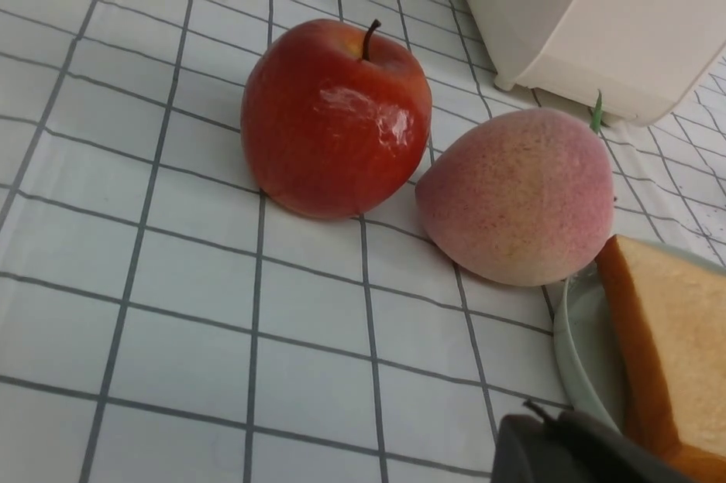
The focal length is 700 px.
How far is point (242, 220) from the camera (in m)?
0.281
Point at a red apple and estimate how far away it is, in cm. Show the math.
Pixel: (337, 97)
Edge pixels: (241, 116), (429, 122)
Apparent size = sqrt((429 - 241)^2 + (122 - 116)^2) = 188 px
Physical size: about 7.2 cm
Distance from the camera = focal length * physical size / apparent size = 700 * 7.2 / 188 = 26.8 cm
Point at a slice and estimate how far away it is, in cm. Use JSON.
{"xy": [689, 316], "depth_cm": 29.3}
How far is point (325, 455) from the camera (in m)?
0.221
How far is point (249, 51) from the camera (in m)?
0.367
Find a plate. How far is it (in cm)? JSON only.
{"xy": [585, 341], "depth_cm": 29.5}
